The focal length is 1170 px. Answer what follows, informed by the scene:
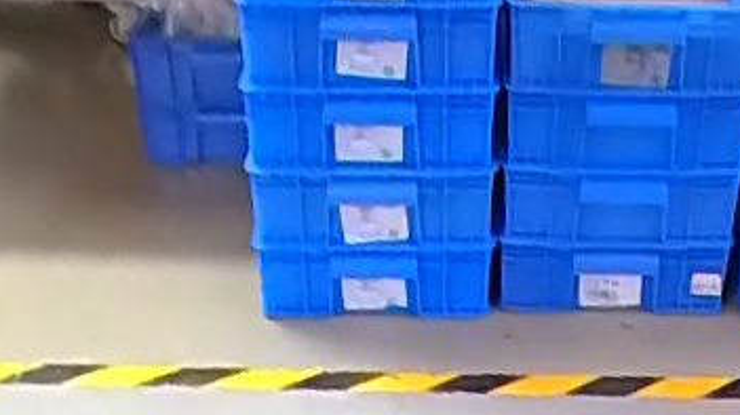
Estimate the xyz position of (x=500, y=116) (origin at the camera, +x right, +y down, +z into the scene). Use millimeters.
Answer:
(147, -102, 1310)

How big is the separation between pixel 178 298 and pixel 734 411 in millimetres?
659

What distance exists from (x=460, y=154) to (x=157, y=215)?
624 millimetres

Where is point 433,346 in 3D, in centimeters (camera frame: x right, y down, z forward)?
(7.5, 16.6, 139.1)

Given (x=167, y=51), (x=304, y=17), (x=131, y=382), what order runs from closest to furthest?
(x=304, y=17)
(x=131, y=382)
(x=167, y=51)

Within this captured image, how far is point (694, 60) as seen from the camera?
4.178ft

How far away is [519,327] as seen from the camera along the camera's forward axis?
1414 millimetres

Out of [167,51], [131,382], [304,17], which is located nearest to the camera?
[304,17]

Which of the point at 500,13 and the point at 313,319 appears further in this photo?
the point at 313,319

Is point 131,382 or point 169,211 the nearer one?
point 131,382

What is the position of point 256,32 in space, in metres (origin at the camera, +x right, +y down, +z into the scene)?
(-0.116, -0.180, 1.233)

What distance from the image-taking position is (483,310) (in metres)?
1.43

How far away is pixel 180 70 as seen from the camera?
1.68 metres

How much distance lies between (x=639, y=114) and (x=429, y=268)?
31.0cm

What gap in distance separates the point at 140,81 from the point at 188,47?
5.24 inches

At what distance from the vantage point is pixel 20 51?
2.30m

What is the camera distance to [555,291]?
142.8 centimetres

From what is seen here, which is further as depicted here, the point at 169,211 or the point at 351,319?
the point at 169,211

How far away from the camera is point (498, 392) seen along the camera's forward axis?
51.62 inches

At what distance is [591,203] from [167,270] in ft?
1.67

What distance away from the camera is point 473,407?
1287 mm

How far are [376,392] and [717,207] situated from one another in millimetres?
472

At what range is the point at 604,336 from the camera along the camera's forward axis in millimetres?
1414
